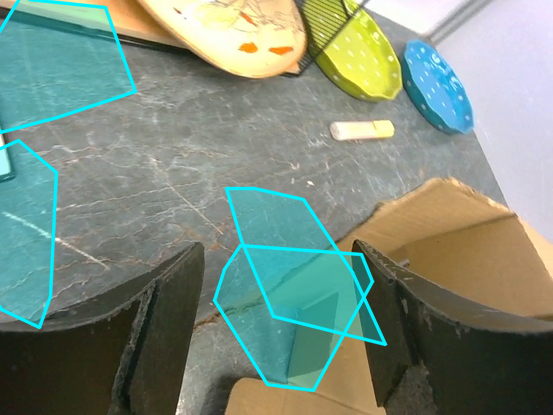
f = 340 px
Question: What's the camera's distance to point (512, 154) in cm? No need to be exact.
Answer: It's about 66 centimetres away.

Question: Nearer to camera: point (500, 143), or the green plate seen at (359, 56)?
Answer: The green plate seen at (359, 56), I think.

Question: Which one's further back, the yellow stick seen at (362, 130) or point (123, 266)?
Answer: That's the yellow stick seen at (362, 130).

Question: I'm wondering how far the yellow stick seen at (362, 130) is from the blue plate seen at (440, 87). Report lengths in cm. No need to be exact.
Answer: roughly 33 centimetres

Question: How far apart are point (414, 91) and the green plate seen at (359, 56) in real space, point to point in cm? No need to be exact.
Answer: Approximately 12 centimetres.

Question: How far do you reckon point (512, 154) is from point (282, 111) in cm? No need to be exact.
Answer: About 53 centimetres apart.

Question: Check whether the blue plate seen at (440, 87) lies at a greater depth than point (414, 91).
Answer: yes

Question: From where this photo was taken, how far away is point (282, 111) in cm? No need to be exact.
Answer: That's 38 centimetres.

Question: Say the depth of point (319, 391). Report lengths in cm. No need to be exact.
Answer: Maybe 27 centimetres.

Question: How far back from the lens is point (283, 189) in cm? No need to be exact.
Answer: I'd estimate 33 centimetres.

